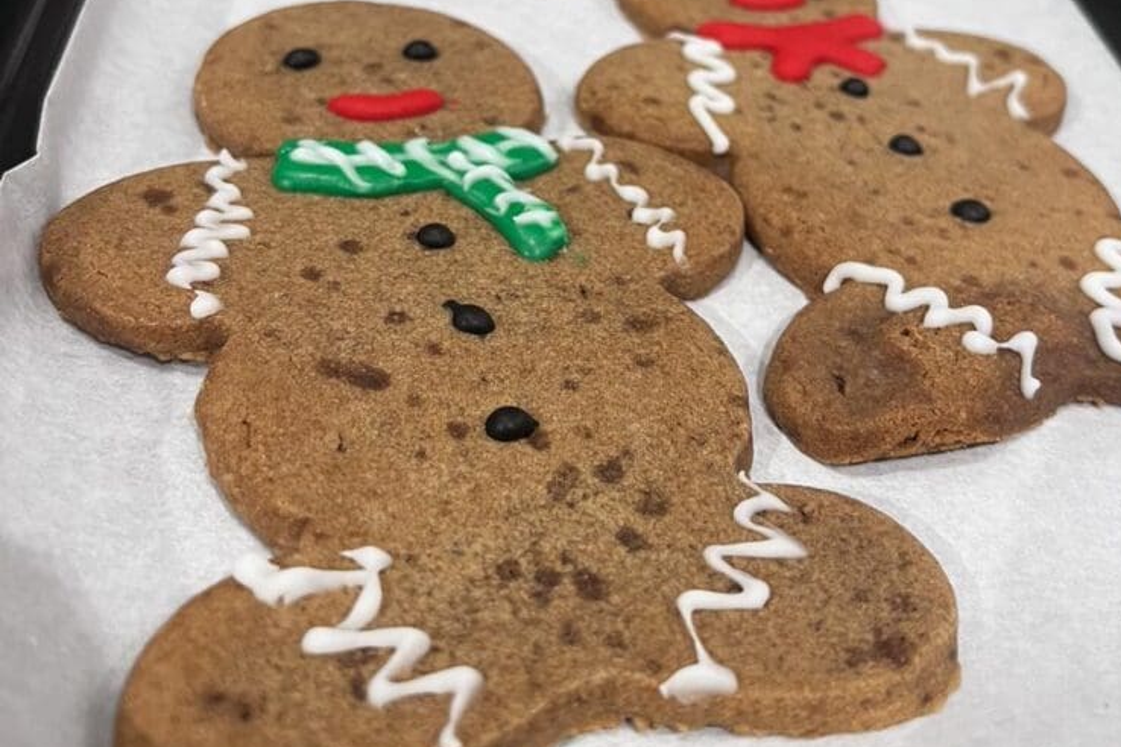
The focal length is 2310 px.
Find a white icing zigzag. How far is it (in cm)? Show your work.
Location: (362, 635)
Edges: (243, 554), (467, 706)
Apparent span = √((467 − 243)² + (706 − 554)²) = 271 px
Actual span ≈ 2.8 cm
Depth = focal length × actual span / apparent span = 2310 × 2.8 / 271 = 23.9 cm
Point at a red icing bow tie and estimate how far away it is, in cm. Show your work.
Location: (804, 44)
Edges: (696, 32), (884, 58)
Apparent span = √((884 − 696)² + (58 − 32)²) = 190 px
Actual span ≈ 2.8 cm
Depth = focal length × actual span / apparent span = 2310 × 2.8 / 190 = 34.0 cm
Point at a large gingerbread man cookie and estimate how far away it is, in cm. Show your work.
Location: (459, 444)
Edges: (198, 84), (676, 724)
Apparent span = √((676 − 198)² + (724 − 84)²) = 799 px
Actual span ≈ 9.0 cm
Depth = focal length × actual span / apparent span = 2310 × 9.0 / 799 = 26.0 cm
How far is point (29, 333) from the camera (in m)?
0.267
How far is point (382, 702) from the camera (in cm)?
23.0
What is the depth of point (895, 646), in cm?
24.5
